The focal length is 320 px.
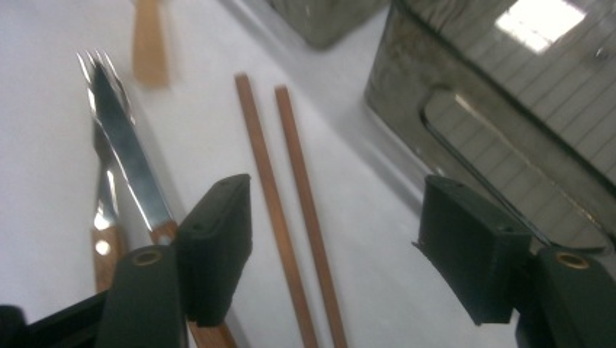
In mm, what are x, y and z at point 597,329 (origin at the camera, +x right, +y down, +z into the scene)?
(43, 23, 47)

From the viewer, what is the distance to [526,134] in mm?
103

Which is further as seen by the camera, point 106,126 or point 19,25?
point 19,25

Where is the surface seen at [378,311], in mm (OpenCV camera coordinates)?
(35, 68, 157)

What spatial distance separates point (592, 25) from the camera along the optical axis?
0.194 m

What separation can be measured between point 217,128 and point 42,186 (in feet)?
0.340

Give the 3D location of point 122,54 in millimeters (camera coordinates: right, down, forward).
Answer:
(-119, -77, 202)

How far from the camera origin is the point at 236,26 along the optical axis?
0.205 m

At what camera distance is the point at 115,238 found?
6.08 inches

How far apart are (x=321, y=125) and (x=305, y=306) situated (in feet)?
0.325

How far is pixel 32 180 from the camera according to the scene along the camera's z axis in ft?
0.589

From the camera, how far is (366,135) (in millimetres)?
182

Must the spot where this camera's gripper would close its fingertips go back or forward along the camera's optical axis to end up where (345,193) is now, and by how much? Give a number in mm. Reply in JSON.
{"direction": "forward", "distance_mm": 61}

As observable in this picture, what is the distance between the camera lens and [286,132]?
18.3 centimetres

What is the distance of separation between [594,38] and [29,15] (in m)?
0.362

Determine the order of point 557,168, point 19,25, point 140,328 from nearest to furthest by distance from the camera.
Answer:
point 140,328, point 557,168, point 19,25

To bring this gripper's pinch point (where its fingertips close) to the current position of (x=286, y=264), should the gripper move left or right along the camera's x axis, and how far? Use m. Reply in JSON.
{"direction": "left", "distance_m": 0.019}

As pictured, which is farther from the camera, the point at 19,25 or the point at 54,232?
the point at 19,25

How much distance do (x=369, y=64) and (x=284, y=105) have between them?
6.0cm

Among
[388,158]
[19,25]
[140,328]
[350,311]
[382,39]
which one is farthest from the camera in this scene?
[19,25]

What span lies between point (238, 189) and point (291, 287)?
9.1 centimetres

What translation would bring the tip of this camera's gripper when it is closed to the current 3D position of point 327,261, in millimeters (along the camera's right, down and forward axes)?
(2, 39, 51)

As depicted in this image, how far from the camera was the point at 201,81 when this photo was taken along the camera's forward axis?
0.195 meters

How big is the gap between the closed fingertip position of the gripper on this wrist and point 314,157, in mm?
69

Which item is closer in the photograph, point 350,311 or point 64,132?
point 350,311

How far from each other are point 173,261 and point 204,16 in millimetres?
194

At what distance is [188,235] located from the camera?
66 mm
